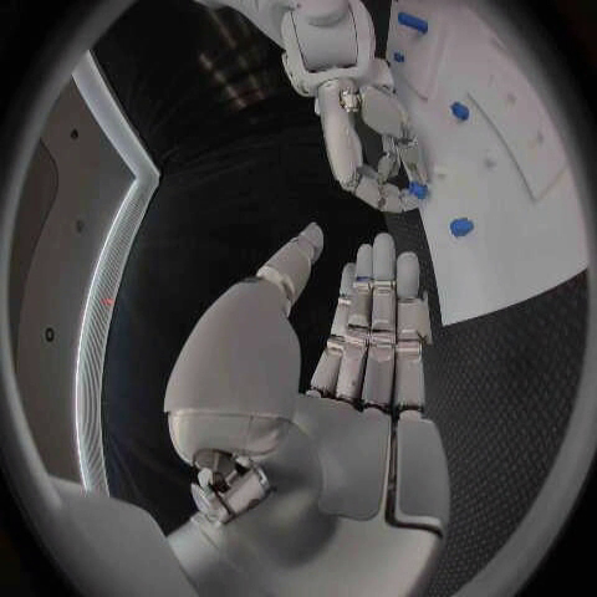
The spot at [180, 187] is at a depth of 1196 mm.
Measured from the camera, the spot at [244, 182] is 1075 mm away.
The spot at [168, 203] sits 1157 mm from the camera.
